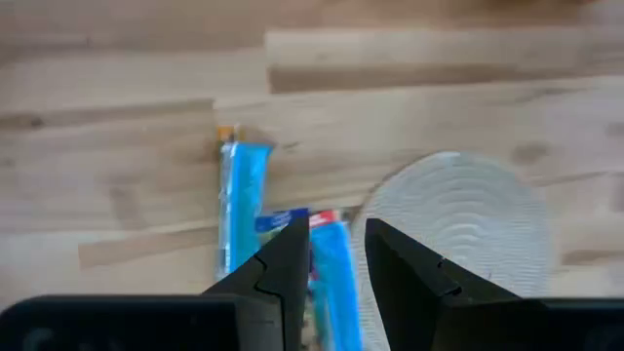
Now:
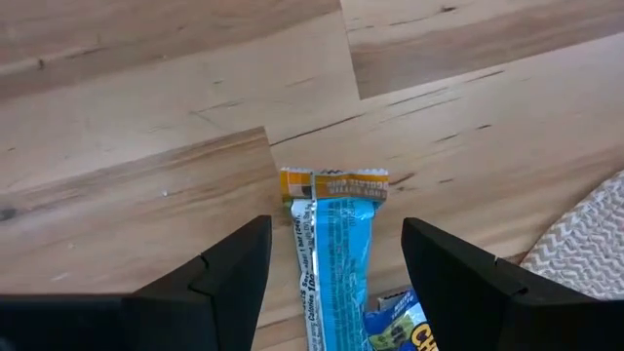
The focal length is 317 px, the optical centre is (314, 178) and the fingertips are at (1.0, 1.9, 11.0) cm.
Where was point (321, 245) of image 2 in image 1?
[234, 167]
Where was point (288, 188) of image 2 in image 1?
[220, 136]
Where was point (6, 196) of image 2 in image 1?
[38, 112]
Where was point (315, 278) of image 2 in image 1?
[229, 187]
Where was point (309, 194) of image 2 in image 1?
[232, 139]
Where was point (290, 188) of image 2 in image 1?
[221, 136]
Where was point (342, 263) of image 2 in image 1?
[245, 180]
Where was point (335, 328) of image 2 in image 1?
[238, 217]
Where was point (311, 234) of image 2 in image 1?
[229, 160]
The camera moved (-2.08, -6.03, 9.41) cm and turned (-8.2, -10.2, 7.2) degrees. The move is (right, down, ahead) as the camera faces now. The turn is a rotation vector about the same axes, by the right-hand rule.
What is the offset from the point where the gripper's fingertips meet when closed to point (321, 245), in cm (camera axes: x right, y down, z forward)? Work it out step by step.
In image 1: (234, 167)
Lens distortion: small
With the camera's turn undone = (234, 167) rotated by (8.2, 10.2, -7.2) degrees = (288, 129)
Shift in y = 129 - 245 = -116 px
Pixels from centre = 129 - 178 = -49 px
Depth = (focal length · move down - pixels from centre · move ahead) / shift = (317 · (-6.03) - (-49) · 9.41) / (-116) = (-1911.51 - (-461.09)) / (-116) = -1450.42 / (-116) = 12.5 cm
Right of the camera = (x - centre x) · depth / focal length = (321 - 314) · 12.5 / 317 = 0.3 cm
Down from the camera = (y - centre y) · depth / focal length = (245 - 178) · 12.5 / 317 = 2.6 cm
Offset = (right, down, depth) - fingertips = (0.3, 2.6, 12.5) - (1.0, 1.9, 11.0) = (-0.7, 0.7, 1.5) cm
Is that point where the fingertips would close? maybe
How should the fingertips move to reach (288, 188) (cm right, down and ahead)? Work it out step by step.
In image 1: (220, 136)
Lens distortion: small
With the camera's turn undone = (220, 136) rotated by (8.2, 10.2, -7.2) degrees = (270, 100)
Shift in y = 100 - 188 = -88 px
Pixels from centre = 100 - 178 = -78 px
Depth = (focal length · move down - pixels from centre · move ahead) / shift = (317 · (-6.03) - (-78) · 9.41) / (-88) = (-1911.51 - (-733.98)) / (-88) = -1177.53 / (-88) = 13.4 cm
Right of the camera = (x - centre x) · depth / focal length = (288 - 314) · 13.4 / 317 = -1.1 cm
Down from the camera = (y - centre y) · depth / focal length = (188 - 178) · 13.4 / 317 = 0.4 cm
Offset = (right, down, depth) - fingertips = (-1.1, 0.4, 13.4) - (1.0, 1.9, 11.0) = (-2.1, -1.5, 2.4) cm
Is that point where the fingertips would close? no
